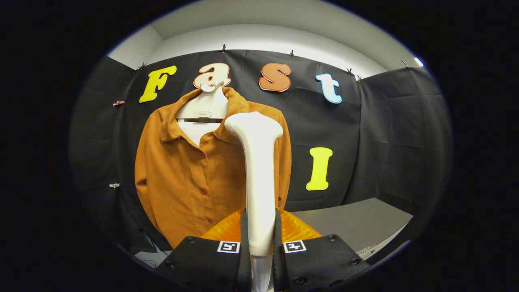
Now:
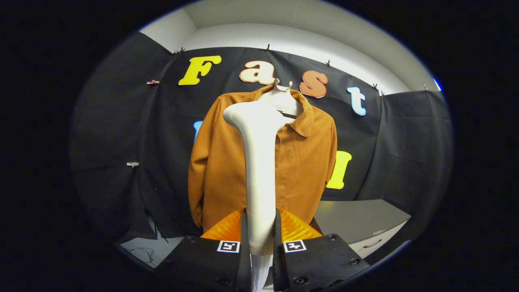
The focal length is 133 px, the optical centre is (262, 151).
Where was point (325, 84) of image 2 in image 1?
[288, 75]
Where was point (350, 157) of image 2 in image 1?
[330, 152]
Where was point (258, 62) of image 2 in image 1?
[212, 65]
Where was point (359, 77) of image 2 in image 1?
[329, 63]
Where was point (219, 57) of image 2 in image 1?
[174, 67]
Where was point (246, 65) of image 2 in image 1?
[200, 70]
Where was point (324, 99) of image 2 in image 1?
[289, 91]
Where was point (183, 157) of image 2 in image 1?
hidden
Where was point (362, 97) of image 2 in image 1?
[335, 84]
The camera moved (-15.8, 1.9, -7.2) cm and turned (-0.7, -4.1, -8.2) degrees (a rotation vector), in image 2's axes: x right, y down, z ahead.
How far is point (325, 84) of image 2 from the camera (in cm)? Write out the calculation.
In image 1: (288, 75)
Lens distortion: too large to triangulate
Estimated depth ≈ 78.3 cm
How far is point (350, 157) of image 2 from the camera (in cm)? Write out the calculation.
In image 1: (330, 152)
Lens distortion: too large to triangulate
Estimated depth ≈ 84.0 cm
